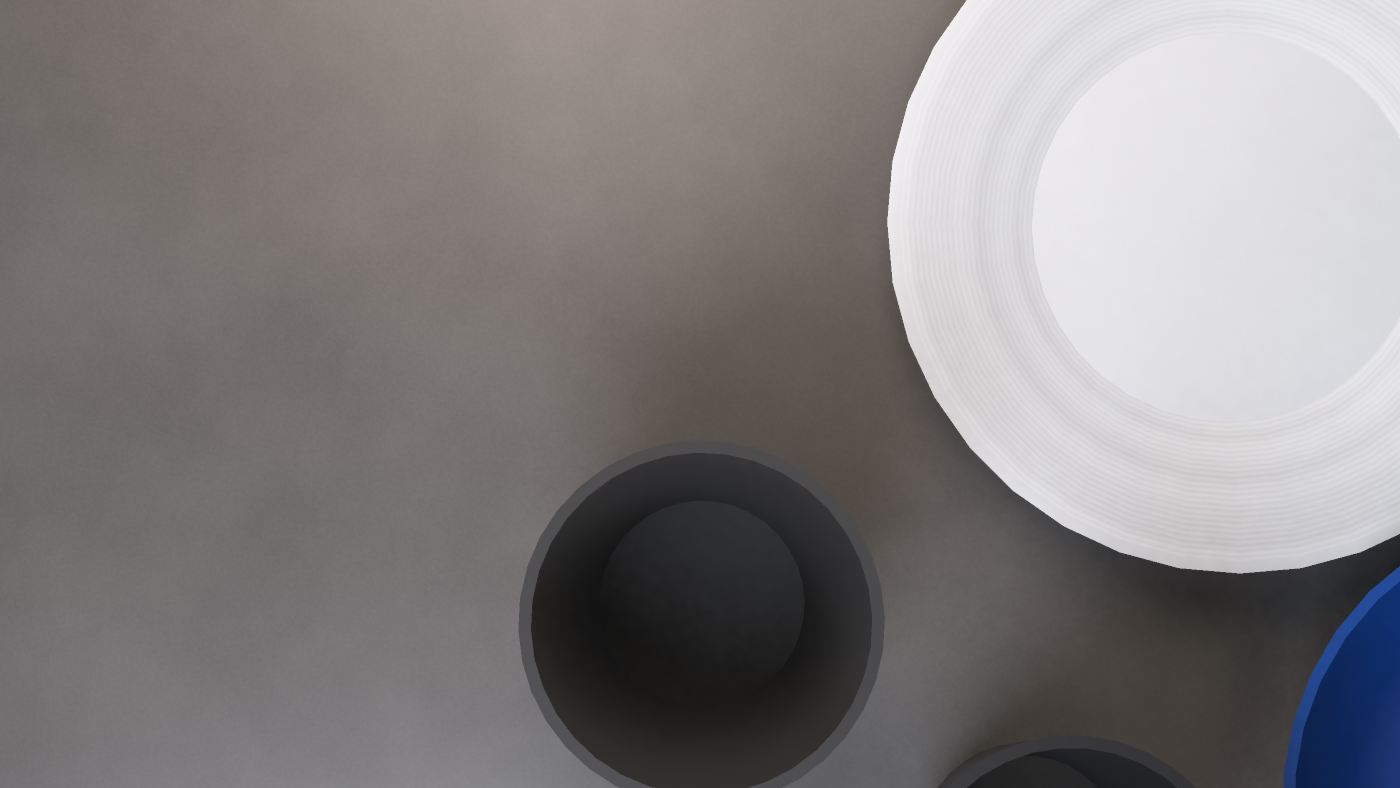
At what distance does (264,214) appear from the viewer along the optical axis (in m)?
0.692

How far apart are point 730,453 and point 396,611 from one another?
0.128 m

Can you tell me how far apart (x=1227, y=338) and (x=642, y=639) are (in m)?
0.177

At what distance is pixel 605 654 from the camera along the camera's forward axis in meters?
0.678

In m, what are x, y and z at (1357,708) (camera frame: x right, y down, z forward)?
(0.174, 0.083, 0.674)

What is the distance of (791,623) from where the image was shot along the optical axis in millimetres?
686

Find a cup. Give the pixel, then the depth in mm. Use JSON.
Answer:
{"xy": [701, 620], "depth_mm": 686}

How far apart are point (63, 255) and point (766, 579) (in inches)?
8.25

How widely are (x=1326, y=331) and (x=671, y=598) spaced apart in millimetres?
190

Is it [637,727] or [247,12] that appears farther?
[247,12]

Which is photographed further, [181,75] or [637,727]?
[181,75]

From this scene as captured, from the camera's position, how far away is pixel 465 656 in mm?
690

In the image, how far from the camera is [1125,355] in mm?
687

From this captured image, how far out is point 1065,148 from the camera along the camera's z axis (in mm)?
688

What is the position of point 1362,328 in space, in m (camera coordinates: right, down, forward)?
(0.178, -0.018, 0.687)

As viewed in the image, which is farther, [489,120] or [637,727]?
[489,120]

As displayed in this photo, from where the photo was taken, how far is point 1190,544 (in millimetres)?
672

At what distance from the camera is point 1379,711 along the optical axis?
0.680m
